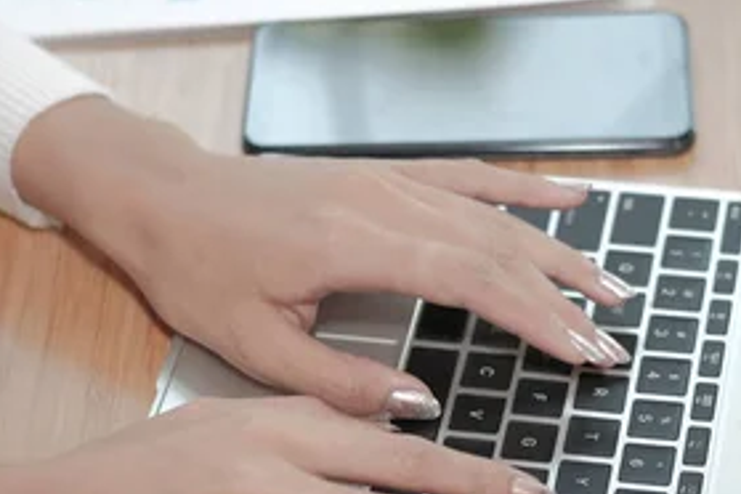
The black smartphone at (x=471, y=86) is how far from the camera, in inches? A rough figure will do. approx. 42 in
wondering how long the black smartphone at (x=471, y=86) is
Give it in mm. approx. 169 mm
